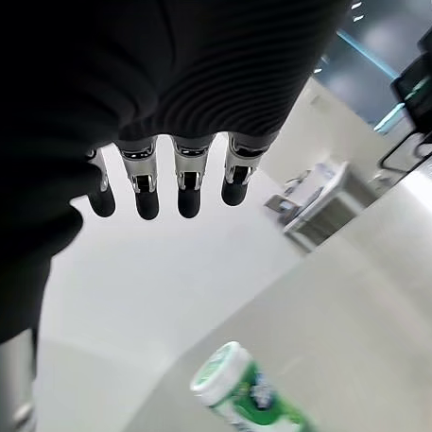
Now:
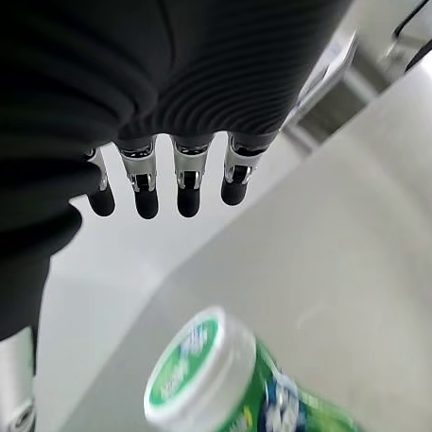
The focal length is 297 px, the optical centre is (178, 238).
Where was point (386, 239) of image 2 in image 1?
[344, 316]
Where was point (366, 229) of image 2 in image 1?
[333, 310]
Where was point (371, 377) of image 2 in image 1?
[332, 402]
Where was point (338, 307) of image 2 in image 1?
[313, 364]
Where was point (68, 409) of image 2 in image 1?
out of view
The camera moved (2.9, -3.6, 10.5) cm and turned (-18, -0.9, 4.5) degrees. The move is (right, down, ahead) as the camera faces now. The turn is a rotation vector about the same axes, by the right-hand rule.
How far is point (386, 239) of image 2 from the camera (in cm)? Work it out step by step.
Same point in image 1: (344, 316)
Lens distortion: small
With the camera's turn undone = (344, 316) rotated by (18, 0.9, -4.5) degrees = (348, 208)
Parallax in x = 348 - 386 = -38 px
Pixels from centre = 348 - 178 = 170 px
Depth = (focal length * move right - pixels from centre * move ahead) / parallax = (297 * 2.9 - 170 * 10.5) / (-38) = (861.3 - 1785) / (-38) = -923.7 / (-38) = 24.3 cm
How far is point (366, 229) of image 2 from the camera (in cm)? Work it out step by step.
Same point in image 1: (333, 310)
Lens distortion: small
With the camera's turn undone = (333, 310) rotated by (18, 0.9, -4.5) degrees = (337, 203)
Parallax in x = 337 - 366 = -29 px
Pixels from centre = 337 - 178 = 159 px
Depth = (focal length * move right - pixels from centre * move ahead) / parallax = (297 * 2.9 - 159 * 10.5) / (-29) = (861.3 - 1669.5) / (-29) = -808.2 / (-29) = 27.9 cm
